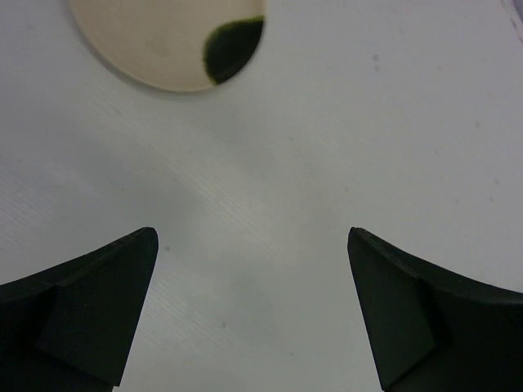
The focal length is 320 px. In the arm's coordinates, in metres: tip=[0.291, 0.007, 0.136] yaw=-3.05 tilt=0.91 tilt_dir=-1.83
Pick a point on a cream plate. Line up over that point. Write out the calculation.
Cream plate: pixel (155, 41)
Going straight down, the gripper lands at: (192, 212)
Error right in the picture ≈ -0.029 m
Error up in the picture ≈ 0.138 m
Picture right, in the arm's axes = (cos(yaw), sin(yaw)) = (cos(-3.05), sin(-3.05)) = (-0.996, -0.091)
Picture up, in the arm's axes = (-sin(yaw), cos(yaw)) = (0.091, -0.996)
Move = error right · picture right + error up · picture up = -0.029 · (-0.996, -0.091) + 0.138 · (0.091, -0.996) = (0.041, -0.135) m
Target = tip + move = (0.291, 0.007) + (0.041, -0.135) = (0.332, -0.128) m
Distance to move = √(0.041² + (-0.135)²) = 0.141 m
Lined up before the move (within 0.02 m)? 0.141 ≥ 0.02, so no
